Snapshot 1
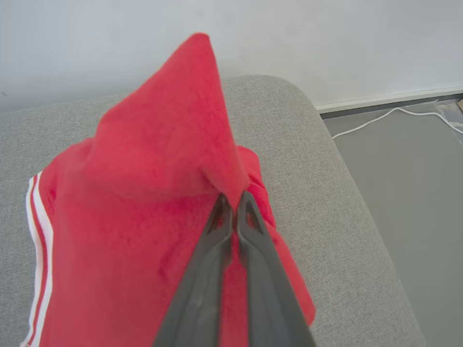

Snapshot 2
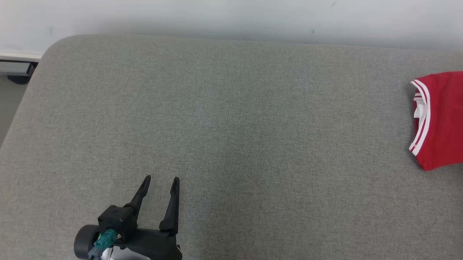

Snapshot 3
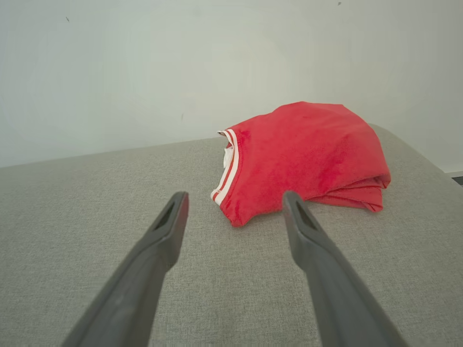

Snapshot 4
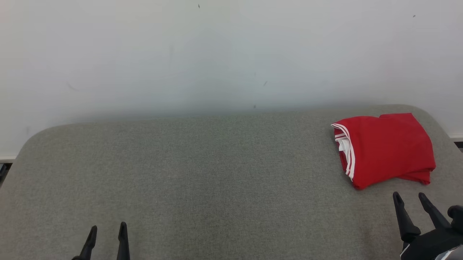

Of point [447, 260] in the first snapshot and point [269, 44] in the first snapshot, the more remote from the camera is point [447, 260] in the first snapshot.
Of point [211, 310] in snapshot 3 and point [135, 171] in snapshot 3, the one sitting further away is point [135, 171] in snapshot 3.
